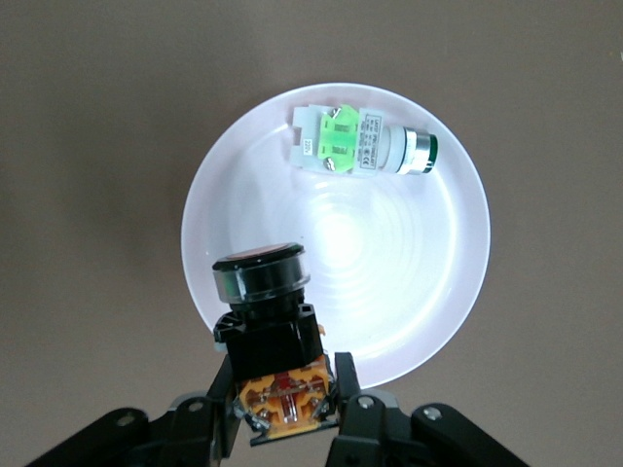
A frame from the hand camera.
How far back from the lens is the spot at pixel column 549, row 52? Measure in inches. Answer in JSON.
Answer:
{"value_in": 9.4}
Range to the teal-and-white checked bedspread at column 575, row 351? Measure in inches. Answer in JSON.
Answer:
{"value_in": null}
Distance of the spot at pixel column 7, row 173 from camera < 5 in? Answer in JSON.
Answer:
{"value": false}
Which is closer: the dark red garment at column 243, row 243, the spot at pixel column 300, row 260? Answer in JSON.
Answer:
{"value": null}
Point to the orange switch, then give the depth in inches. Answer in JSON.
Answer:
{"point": [271, 336], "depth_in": 5.1}
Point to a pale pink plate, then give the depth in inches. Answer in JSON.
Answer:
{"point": [428, 301], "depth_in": 9.7}
